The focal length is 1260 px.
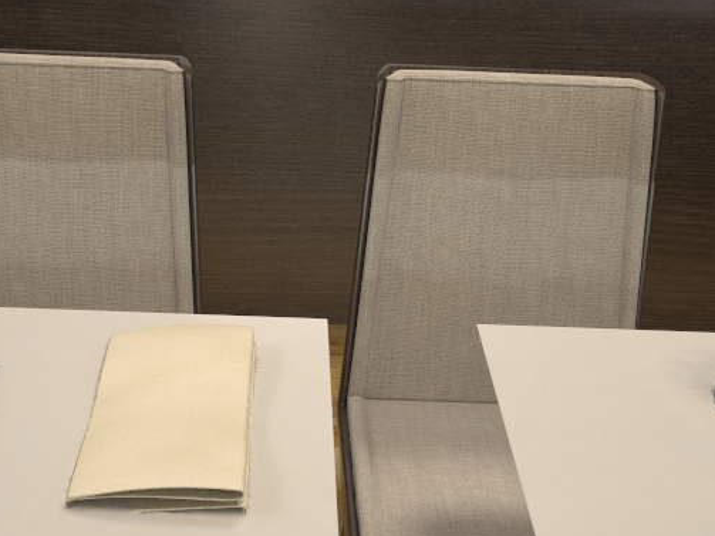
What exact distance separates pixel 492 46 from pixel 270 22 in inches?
18.3

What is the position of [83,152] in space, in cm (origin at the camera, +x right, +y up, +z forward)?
(-35, 15, 160)

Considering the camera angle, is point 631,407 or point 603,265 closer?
point 631,407

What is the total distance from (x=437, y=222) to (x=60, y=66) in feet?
1.71

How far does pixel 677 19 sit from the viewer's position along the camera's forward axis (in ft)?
8.70

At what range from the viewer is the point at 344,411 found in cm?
174

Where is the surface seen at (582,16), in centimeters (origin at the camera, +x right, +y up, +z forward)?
(46, 52, 264)

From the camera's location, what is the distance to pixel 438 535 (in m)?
1.44

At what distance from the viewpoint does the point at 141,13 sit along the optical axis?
8.50 ft

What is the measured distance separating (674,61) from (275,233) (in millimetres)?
927

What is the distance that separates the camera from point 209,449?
3.34ft

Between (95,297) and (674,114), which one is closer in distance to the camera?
(95,297)

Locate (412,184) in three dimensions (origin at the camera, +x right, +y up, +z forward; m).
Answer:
(0.07, 0.11, 1.64)

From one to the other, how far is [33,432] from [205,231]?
1.76 meters

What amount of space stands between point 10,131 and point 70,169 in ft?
0.29

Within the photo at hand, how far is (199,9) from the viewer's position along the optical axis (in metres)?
2.59

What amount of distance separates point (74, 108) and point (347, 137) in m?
1.20

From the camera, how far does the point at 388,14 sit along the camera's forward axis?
2.62 metres

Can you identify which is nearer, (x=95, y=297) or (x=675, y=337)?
(x=675, y=337)

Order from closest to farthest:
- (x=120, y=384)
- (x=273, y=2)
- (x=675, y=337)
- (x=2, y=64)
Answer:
1. (x=120, y=384)
2. (x=675, y=337)
3. (x=2, y=64)
4. (x=273, y=2)

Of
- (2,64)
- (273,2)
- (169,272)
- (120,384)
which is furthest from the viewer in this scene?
(273,2)

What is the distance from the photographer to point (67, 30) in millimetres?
2597

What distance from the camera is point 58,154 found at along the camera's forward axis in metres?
1.59
